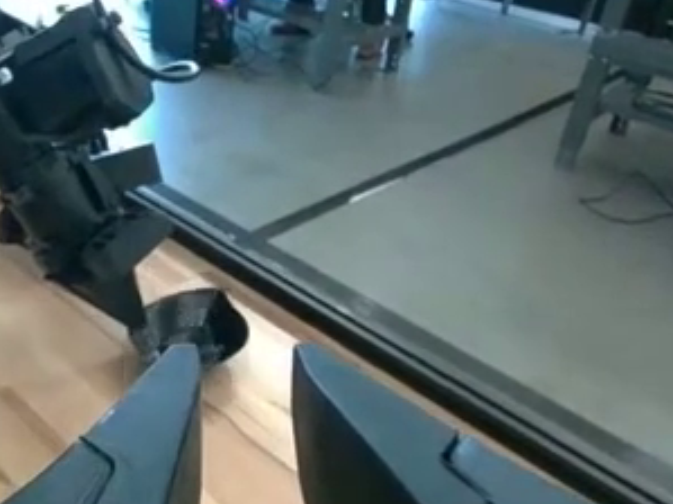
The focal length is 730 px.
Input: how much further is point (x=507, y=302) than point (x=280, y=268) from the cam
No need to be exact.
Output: 5 ft farther.
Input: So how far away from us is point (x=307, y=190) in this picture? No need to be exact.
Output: It's roughly 9 ft from the lens.
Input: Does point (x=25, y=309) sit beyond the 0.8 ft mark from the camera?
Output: yes
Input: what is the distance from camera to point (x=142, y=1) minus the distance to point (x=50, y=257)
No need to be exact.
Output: Roughly 12 ft farther from the camera.
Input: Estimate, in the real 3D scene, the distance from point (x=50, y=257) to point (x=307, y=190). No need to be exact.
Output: Best guess: 7 ft.
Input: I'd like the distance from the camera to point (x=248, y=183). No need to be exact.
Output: Maybe 9 ft.
